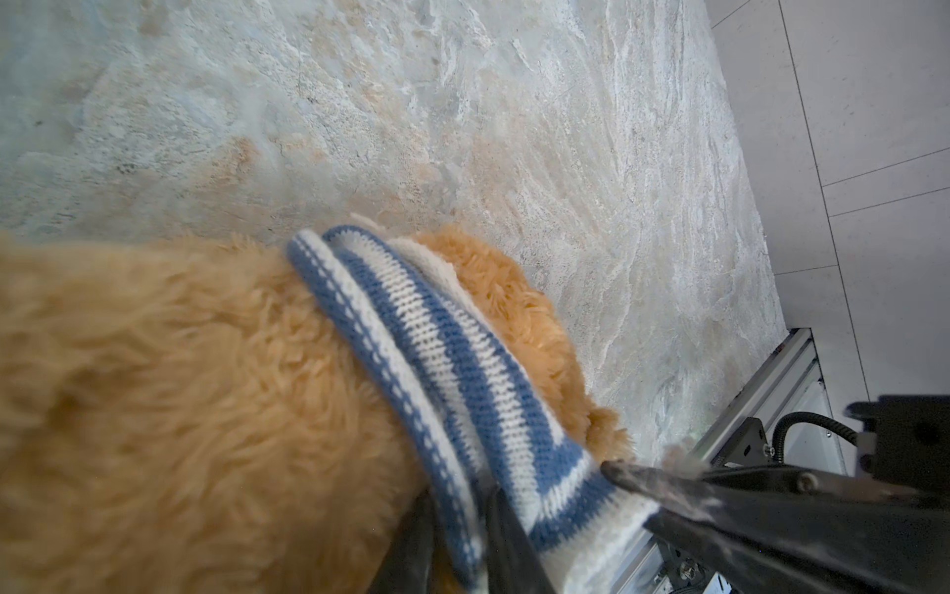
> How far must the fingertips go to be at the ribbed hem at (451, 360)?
Something like 4.2 cm.
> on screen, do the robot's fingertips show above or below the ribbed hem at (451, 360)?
In the photo, the robot's fingertips are below the ribbed hem at (451, 360).
